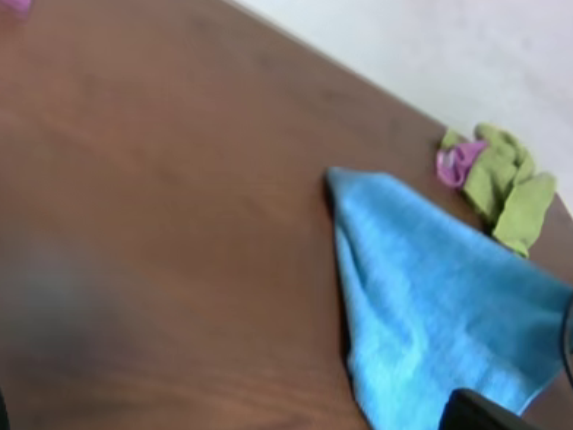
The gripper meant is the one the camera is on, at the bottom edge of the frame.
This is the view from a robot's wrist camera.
lateral correction for the blue cloth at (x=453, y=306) (inches): right: 8.4
end effector approach distance the blue cloth (inches): 11.5
